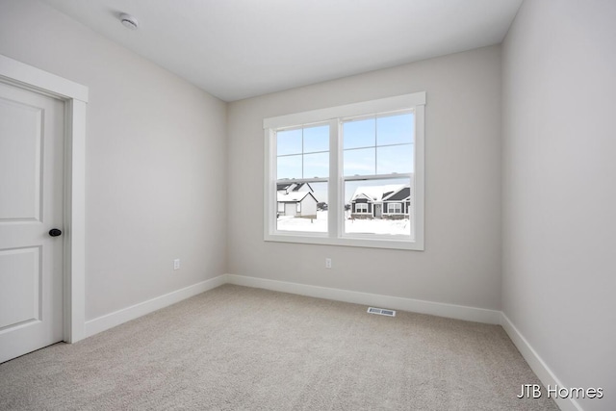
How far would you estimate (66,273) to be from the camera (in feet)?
7.50

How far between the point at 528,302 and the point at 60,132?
13.5 ft

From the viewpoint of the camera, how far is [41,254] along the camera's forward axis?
86.2 inches

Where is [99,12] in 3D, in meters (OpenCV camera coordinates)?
(-1.77, -1.63, 2.22)

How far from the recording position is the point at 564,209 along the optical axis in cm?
154

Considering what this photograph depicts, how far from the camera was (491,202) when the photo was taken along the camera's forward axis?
2650 millimetres

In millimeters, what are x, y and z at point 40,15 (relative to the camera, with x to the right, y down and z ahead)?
(-2130, -1512, 2086)

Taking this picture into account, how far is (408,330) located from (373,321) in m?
0.36

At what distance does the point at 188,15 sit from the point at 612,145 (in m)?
2.98

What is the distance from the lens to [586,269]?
1.35 meters

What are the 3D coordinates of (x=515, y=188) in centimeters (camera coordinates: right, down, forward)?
(180, -15, 227)

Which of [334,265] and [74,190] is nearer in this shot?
[74,190]

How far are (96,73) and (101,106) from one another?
0.30 metres

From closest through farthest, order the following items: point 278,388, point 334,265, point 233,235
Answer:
point 278,388, point 334,265, point 233,235

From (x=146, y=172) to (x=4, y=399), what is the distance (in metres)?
2.05

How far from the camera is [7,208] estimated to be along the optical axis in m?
1.99

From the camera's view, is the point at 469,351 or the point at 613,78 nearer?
the point at 613,78

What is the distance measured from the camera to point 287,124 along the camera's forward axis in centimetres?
366

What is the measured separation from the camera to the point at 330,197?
344 centimetres

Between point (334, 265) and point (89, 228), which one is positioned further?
point (334, 265)

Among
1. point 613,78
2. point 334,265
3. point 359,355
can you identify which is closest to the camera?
point 613,78

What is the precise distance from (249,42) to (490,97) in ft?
8.20

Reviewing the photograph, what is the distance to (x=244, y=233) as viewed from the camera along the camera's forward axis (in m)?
3.98
